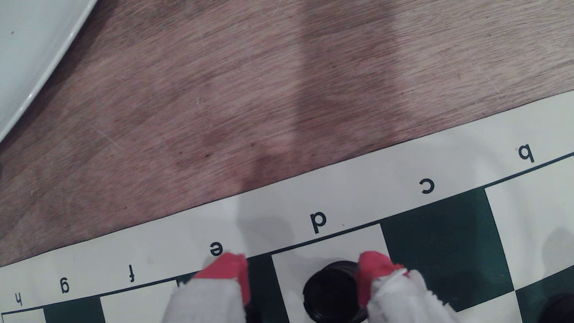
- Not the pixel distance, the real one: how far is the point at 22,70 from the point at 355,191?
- Looks like 175 millimetres.
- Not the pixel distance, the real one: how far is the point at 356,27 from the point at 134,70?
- Looks like 95 millimetres.
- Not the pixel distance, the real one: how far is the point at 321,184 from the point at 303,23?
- Looks like 65 millimetres.
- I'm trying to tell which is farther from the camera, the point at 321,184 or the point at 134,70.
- The farther one is the point at 134,70.
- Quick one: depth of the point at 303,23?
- About 176 millimetres from the camera.
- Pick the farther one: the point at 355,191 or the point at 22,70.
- Looks like the point at 22,70.
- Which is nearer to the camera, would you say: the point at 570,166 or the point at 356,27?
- Closer: the point at 570,166
